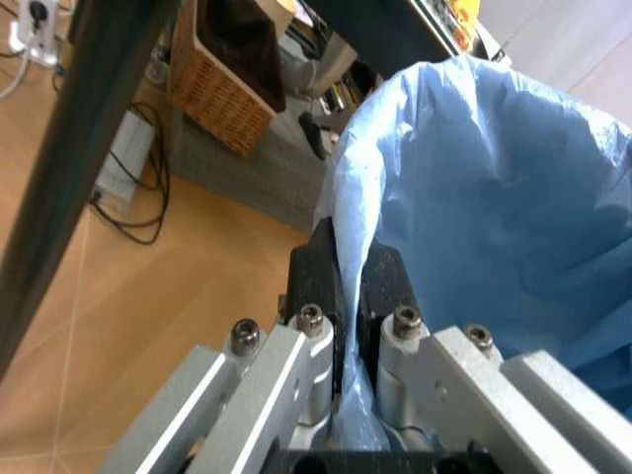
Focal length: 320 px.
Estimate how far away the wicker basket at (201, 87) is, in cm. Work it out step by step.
Real size ≈ 18.4 cm
Edges: (177, 105), (228, 70)
Size in pixels = √((228 − 177)² + (105 − 70)²) = 62 px
Distance = focal length × real size ÷ size in pixels = 320 × 18.4 ÷ 62 = 95.0 cm
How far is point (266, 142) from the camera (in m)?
1.250
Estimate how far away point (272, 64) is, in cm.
116.4
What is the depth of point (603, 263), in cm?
17.6
